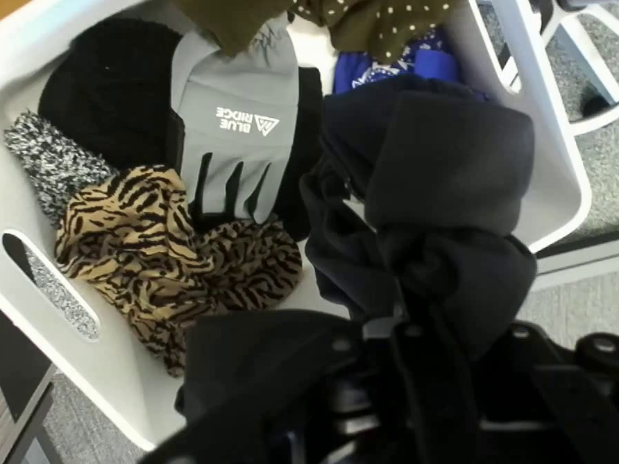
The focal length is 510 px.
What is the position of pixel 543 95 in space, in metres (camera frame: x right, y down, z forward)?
(0.155, -0.091, 0.331)

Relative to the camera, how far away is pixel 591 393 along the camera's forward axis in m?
0.09

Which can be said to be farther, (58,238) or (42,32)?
(58,238)

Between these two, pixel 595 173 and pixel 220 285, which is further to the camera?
pixel 595 173

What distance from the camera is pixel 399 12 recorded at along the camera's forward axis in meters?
0.37

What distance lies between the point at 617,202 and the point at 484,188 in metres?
1.36

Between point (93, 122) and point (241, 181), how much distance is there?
4.86 inches

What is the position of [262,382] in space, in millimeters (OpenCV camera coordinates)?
(-10, 31, 106)

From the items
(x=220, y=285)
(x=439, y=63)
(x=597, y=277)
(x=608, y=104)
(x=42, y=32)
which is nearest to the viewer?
(x=42, y=32)

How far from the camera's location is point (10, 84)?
41.6cm

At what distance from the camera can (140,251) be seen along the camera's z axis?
0.44m

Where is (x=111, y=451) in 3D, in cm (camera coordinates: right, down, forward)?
(-54.9, 61.4, 145.0)

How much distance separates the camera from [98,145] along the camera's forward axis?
16.59 inches

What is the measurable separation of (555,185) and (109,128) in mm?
350

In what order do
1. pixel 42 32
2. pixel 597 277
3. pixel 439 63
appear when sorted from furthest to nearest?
1. pixel 597 277
2. pixel 439 63
3. pixel 42 32

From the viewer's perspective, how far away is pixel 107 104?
0.41 metres

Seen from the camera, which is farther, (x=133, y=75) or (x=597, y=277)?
(x=597, y=277)

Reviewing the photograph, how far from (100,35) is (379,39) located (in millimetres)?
209

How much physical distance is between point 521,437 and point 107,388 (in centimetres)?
36.3

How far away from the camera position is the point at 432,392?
94 millimetres

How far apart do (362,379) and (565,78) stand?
1.18 meters

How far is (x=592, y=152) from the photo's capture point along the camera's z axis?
1.21 meters

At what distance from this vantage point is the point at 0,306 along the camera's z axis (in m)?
0.35
